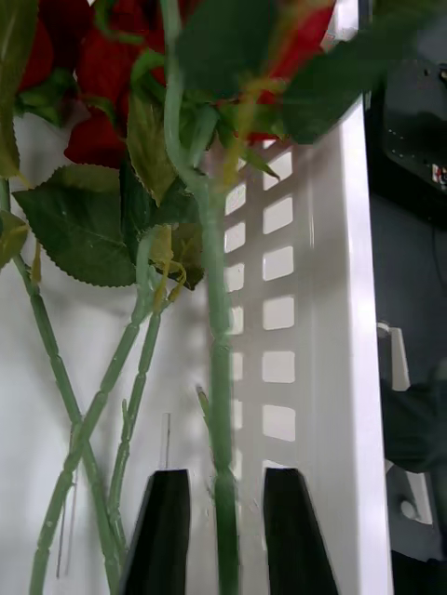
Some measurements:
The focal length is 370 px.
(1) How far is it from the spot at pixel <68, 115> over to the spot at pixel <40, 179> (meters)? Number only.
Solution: 0.045
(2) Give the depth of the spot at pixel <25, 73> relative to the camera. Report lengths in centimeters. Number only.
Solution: 15.7
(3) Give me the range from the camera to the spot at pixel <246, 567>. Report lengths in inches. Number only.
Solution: 6.8
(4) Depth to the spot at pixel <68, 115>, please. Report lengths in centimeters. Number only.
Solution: 20.2
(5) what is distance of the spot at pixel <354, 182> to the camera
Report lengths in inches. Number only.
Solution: 6.0
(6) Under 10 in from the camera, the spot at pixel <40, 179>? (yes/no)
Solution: yes
